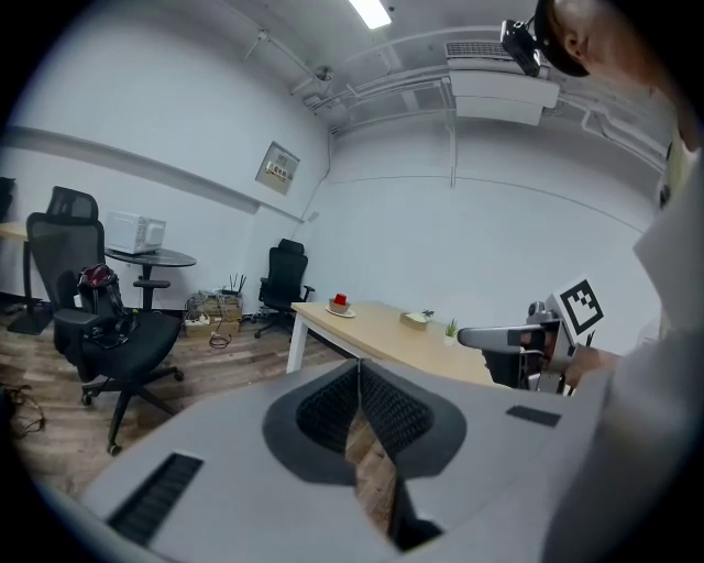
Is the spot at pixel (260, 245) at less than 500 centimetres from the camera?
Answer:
Yes
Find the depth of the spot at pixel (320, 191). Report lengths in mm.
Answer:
Roughly 2277 millimetres
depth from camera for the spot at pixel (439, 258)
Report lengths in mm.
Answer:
Roughly 1407 millimetres
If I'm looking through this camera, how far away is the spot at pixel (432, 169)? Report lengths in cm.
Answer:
Roughly 150.0 centimetres
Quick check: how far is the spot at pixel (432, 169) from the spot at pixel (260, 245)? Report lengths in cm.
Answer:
Roughly 220.0 centimetres
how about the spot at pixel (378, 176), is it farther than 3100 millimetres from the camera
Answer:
No
